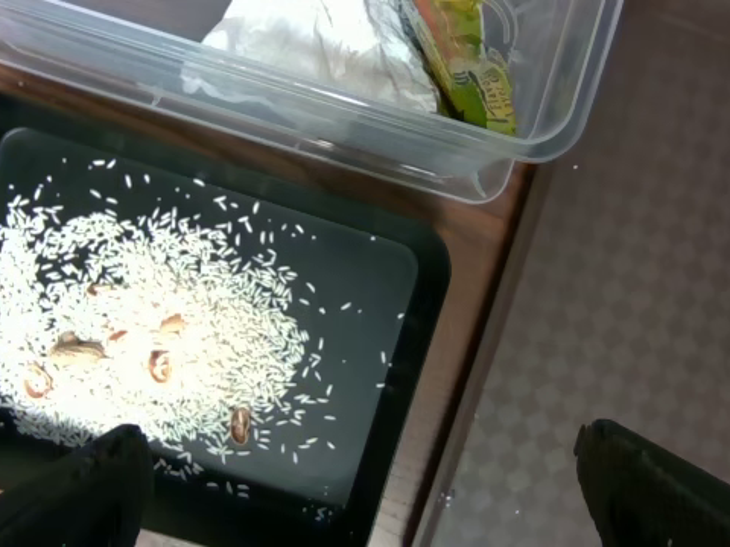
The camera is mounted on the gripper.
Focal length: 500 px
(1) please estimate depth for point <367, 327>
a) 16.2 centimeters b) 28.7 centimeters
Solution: b)
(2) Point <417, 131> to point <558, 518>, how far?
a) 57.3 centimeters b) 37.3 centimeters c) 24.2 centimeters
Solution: c)
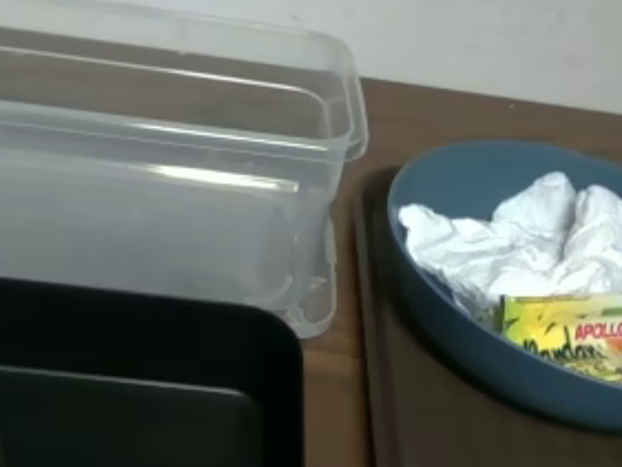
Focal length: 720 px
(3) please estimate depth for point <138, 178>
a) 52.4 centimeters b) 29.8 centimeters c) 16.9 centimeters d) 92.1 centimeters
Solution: b)
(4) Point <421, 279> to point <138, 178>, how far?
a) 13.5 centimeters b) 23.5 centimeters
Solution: a)
